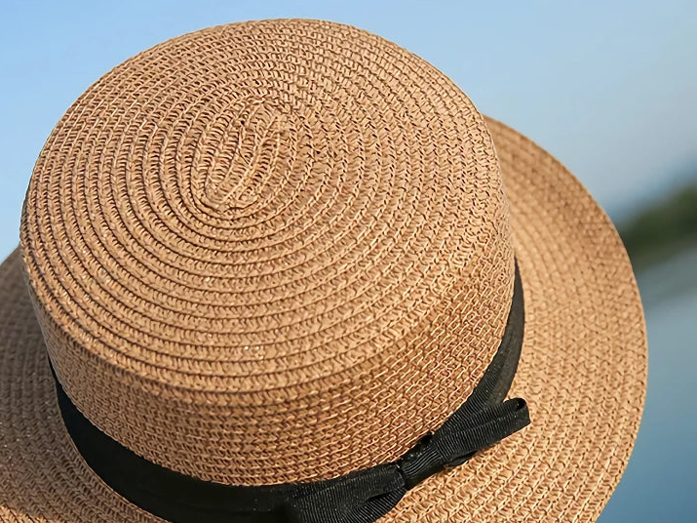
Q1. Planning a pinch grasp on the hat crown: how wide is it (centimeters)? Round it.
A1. 18 centimetres

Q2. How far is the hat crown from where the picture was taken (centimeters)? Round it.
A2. 52 centimetres

